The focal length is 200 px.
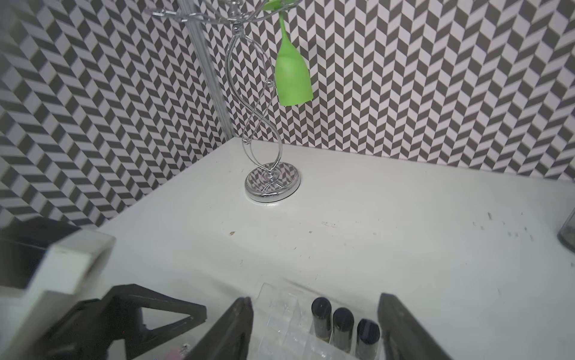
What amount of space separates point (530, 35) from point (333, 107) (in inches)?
15.33

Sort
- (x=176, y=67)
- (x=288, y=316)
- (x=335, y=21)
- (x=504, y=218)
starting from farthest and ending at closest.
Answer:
(x=176, y=67), (x=335, y=21), (x=504, y=218), (x=288, y=316)

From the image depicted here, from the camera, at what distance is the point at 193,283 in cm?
34.5

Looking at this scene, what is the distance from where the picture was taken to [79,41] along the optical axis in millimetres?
427

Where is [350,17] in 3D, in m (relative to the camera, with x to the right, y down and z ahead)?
(0.105, -0.361, 0.452)

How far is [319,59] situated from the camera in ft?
1.735

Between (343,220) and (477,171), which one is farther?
(477,171)

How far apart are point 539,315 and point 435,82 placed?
0.425 m

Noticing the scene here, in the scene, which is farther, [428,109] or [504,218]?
[428,109]

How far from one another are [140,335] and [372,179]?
0.505 metres

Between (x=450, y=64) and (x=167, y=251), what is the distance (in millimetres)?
688

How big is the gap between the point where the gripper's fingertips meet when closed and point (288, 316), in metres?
0.236

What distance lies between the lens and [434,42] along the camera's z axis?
0.415 m

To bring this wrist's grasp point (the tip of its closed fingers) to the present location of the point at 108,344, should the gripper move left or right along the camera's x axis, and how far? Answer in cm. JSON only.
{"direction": "left", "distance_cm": 18.2}

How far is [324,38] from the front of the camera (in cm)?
49.9

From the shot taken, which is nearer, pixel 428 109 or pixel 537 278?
pixel 537 278

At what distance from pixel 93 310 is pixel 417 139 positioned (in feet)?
2.109

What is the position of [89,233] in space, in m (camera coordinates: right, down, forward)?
(-0.146, 0.028, 0.136)

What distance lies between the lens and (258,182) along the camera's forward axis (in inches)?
20.87

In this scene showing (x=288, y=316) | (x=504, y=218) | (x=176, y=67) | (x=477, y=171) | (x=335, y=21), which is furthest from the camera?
(x=176, y=67)

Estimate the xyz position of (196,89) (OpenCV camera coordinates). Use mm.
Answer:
(-369, -318, 687)

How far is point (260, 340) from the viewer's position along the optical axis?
27.3 cm

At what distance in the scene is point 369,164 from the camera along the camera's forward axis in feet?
1.921

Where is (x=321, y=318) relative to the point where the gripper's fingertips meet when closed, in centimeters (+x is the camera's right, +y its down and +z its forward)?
(1.7, 7.0, 10.5)

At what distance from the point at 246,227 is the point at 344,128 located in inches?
15.41

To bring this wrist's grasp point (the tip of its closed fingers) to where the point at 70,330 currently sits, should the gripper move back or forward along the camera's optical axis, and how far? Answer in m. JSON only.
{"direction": "forward", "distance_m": 0.059}

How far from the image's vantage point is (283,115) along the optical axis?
2.221ft
